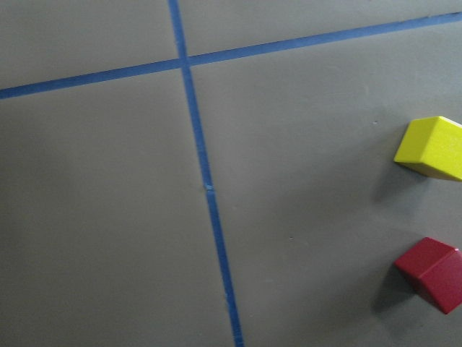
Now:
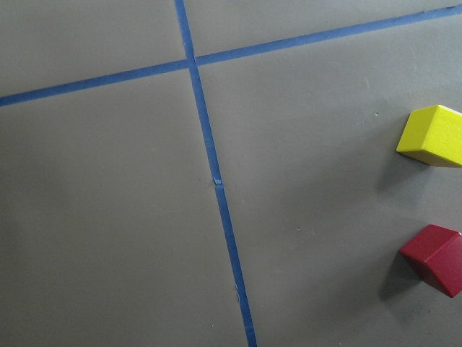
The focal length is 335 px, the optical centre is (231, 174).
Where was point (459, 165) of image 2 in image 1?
[459, 179]
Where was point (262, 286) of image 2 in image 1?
[251, 296]
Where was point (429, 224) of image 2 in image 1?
[425, 237]
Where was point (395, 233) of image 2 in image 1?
[390, 245]
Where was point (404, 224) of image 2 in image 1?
[399, 236]
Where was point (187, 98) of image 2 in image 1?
[178, 100]
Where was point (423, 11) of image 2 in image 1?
[427, 16]
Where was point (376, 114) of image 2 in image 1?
[375, 122]
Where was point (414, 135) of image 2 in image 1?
[413, 146]
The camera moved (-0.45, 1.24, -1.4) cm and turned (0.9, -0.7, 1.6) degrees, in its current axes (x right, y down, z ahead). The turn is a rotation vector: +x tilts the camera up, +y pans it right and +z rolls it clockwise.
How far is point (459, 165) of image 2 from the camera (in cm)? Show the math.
Match in image 1: (459, 179)
Lens distortion: small
Without the rotation = (459, 179) rotated by (-0.9, 0.7, -1.6) degrees = (465, 178)
Disparity in y = 178 - 165 = 13 px
Pixels from centre = 178 - 174 = 4 px
Depth = (focal length * move down - pixels from centre * move ahead) / disparity = (335 * 1.24 - 4 * (-1.4)) / 13 = (415.4 - (-5.6)) / 13 = 421 / 13 = 32.4 cm
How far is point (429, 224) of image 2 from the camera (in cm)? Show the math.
Match in image 1: (425, 237)
Lens distortion: small
Without the rotation = (425, 237) rotated by (-0.9, 0.7, -1.6) degrees = (433, 237)
Disparity in y = 237 - 224 = 13 px
Pixels from centre = 237 - 174 = 63 px
Depth = (focal length * move down - pixels from centre * move ahead) / disparity = (335 * 1.24 - 63 * (-1.4)) / 13 = (415.4 - (-88.2)) / 13 = 503.6 / 13 = 38.7 cm
